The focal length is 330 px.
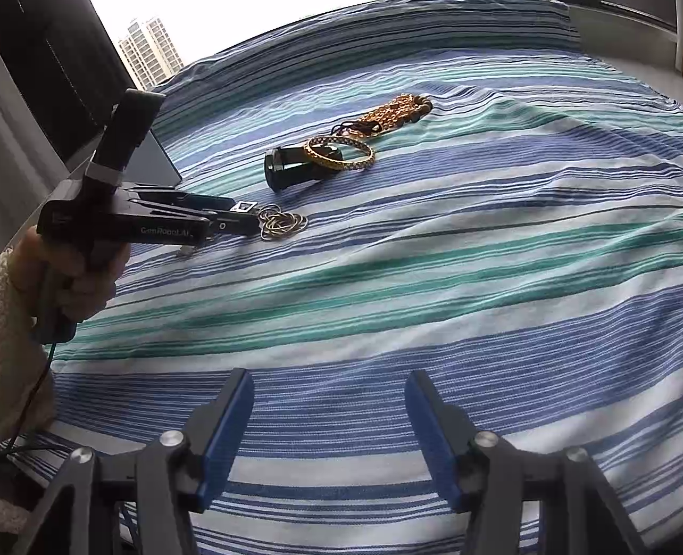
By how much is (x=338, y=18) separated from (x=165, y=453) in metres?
0.736

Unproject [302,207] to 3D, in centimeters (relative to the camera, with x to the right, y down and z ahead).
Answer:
(-3.3, -6.0, 27.4)

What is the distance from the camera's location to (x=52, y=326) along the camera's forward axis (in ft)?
0.609

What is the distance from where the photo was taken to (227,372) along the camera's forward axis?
184 mm

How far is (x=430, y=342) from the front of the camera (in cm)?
16.2

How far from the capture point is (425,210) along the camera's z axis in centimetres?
22.8

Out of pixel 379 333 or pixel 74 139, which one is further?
pixel 74 139

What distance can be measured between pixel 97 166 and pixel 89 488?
0.624 feet

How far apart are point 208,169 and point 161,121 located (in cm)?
42.2

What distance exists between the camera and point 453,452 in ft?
0.235

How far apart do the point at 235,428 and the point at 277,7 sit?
8.467 feet

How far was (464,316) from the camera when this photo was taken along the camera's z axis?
0.543 ft

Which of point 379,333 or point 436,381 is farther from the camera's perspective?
point 379,333

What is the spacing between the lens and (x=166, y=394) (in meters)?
0.185

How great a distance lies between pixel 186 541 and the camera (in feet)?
0.142

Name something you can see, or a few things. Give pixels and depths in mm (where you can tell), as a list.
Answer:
- chain (285,224)
- grey box (155,160): 380 mm

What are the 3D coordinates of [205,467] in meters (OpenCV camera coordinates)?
(-0.034, 0.048, 0.067)

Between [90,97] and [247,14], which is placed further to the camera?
[247,14]
